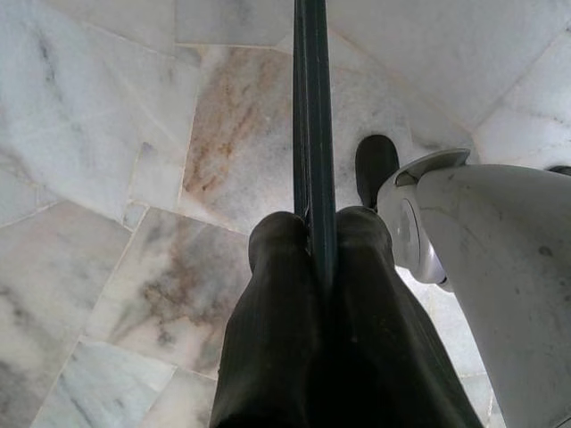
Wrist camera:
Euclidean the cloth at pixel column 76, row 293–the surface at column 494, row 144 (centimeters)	not found
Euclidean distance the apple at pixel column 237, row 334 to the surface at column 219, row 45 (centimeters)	not in view
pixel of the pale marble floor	column 107, row 178
